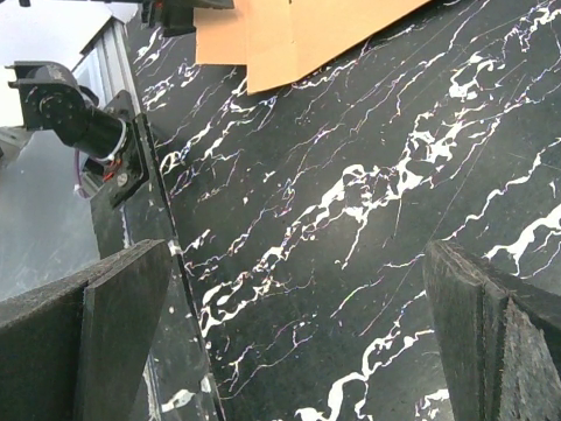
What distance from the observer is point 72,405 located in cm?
10.0

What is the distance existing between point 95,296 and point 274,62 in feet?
1.441

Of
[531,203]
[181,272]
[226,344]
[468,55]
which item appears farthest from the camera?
[181,272]

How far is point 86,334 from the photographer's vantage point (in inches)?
4.04

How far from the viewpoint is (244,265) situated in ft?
1.440

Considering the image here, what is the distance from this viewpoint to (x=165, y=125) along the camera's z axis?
0.611 m

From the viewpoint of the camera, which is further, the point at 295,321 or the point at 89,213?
the point at 89,213

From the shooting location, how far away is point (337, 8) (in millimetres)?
470

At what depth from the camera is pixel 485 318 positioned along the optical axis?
96 millimetres

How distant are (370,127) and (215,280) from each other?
0.209 meters

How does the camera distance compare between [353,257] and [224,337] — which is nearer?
[353,257]

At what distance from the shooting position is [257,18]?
1.818 ft

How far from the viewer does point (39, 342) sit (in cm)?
8.8

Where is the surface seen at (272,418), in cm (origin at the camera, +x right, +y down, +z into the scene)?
(-0.6, 16.4, 36.6)

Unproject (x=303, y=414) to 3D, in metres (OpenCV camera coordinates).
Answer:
(0.018, 0.154, 0.349)

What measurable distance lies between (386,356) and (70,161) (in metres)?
0.619

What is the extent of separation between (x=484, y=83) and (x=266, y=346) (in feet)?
0.912

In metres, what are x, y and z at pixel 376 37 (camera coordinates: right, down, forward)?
(0.092, -0.165, 0.428)

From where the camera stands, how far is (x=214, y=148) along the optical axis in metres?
0.529

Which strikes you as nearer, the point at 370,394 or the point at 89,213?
the point at 370,394

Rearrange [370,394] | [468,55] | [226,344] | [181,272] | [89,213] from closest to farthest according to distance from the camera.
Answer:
1. [370,394]
2. [468,55]
3. [226,344]
4. [181,272]
5. [89,213]

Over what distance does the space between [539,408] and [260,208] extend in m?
0.382

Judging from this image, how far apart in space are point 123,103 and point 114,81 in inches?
3.15
